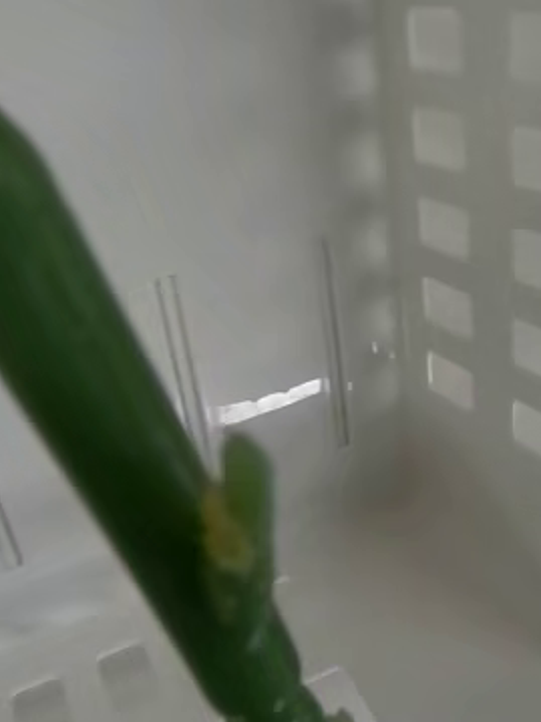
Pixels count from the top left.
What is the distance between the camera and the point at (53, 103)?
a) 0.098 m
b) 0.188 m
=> b) 0.188 m
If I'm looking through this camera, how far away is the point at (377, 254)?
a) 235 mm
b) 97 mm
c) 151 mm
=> a) 235 mm
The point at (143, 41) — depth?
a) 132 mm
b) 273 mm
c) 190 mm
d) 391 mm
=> c) 190 mm
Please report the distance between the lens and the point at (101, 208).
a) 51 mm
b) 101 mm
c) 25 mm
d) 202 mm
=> d) 202 mm
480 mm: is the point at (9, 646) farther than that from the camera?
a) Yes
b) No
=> b) No
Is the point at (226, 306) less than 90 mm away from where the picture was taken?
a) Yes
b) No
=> b) No
